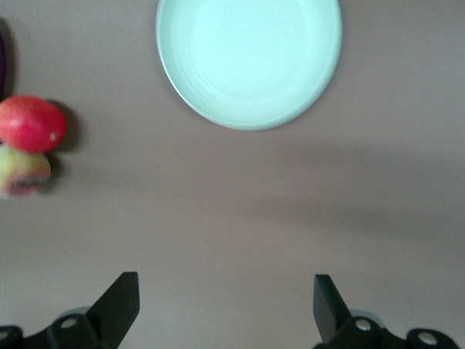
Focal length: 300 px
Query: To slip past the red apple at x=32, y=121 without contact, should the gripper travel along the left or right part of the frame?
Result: Right.
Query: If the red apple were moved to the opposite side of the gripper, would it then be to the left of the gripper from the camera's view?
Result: No.
